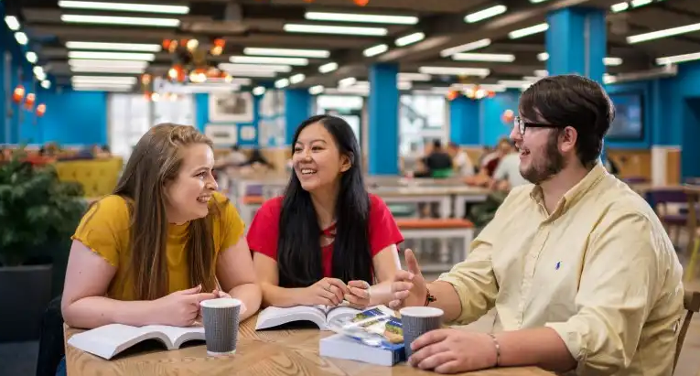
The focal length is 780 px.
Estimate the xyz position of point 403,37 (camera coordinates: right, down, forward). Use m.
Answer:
(0.95, -2.66, 13.89)

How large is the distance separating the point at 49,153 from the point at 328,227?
11829 millimetres

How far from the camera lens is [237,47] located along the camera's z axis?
1557 centimetres

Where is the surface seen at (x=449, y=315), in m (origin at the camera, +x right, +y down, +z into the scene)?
(0.26, 0.34, 2.06)

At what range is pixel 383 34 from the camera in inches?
544

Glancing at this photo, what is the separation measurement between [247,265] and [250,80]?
840 inches

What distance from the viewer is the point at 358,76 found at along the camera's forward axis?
1970 centimetres

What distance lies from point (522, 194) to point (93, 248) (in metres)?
1.13

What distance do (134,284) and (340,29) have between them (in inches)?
451

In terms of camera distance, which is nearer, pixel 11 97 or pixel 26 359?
pixel 26 359

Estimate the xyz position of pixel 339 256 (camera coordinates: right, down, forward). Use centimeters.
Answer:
(-3, 23, 261)

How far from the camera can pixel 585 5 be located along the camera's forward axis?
9.69 m

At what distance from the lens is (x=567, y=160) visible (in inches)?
73.9

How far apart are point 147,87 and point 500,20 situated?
10.3 meters

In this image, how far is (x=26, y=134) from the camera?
22.5 metres

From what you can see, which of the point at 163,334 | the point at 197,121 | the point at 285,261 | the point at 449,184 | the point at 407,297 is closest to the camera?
the point at 163,334

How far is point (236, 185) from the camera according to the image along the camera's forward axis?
1177 cm

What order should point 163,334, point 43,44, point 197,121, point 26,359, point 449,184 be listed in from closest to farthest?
point 163,334, point 26,359, point 449,184, point 43,44, point 197,121

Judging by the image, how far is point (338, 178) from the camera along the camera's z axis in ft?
8.86

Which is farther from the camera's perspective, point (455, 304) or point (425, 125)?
point (425, 125)

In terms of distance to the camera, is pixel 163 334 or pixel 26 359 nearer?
pixel 163 334

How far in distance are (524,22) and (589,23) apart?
1.15 metres

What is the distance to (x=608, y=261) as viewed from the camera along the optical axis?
168 cm
